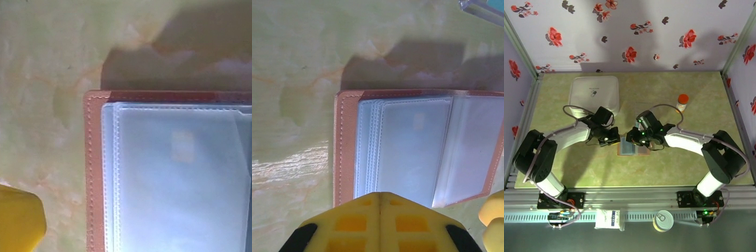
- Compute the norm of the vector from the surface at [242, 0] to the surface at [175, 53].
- ~2.8 cm
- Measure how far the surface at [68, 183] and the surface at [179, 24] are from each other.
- ~9.3 cm
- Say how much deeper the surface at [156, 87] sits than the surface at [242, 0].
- ~2.1 cm
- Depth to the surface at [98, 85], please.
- ~16.4 cm
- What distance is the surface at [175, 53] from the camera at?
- ~14.1 cm
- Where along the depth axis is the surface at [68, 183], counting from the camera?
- ~18.3 cm
